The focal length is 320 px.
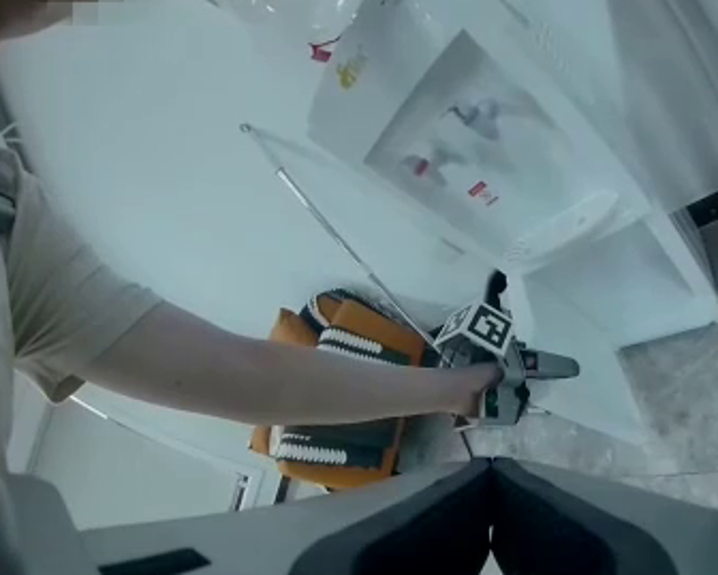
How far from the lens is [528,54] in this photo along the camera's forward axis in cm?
26.9

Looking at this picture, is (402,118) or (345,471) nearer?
(402,118)

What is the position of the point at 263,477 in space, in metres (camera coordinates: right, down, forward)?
(-1.099, 1.908, 3.234)

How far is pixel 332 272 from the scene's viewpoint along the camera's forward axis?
4.591ft

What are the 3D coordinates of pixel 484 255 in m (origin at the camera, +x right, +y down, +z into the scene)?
(0.219, -0.060, 0.549)

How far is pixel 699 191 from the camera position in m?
0.45

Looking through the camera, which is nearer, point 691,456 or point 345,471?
point 691,456

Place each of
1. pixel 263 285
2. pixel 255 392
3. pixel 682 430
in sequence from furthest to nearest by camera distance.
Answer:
pixel 263 285 > pixel 682 430 > pixel 255 392

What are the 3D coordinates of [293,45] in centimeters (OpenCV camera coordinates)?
(-18.2, -52.7, 67.3)

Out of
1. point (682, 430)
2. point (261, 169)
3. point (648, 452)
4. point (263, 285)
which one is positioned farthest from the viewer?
point (263, 285)

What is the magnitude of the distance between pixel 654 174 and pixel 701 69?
25.7 centimetres

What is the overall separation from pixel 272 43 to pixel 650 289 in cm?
102.2

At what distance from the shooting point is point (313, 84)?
0.73 meters

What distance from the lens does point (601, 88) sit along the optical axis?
43.7cm

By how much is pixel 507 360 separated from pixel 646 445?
47.7cm

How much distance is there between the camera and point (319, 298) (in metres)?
1.40

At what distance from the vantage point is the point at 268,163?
101.3 centimetres

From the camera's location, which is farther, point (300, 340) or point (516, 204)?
point (300, 340)

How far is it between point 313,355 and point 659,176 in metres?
0.78

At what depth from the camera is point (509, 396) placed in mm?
360

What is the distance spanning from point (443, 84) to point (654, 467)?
2.577 feet

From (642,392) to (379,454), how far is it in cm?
89.4

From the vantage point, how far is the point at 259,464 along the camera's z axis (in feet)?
10.61
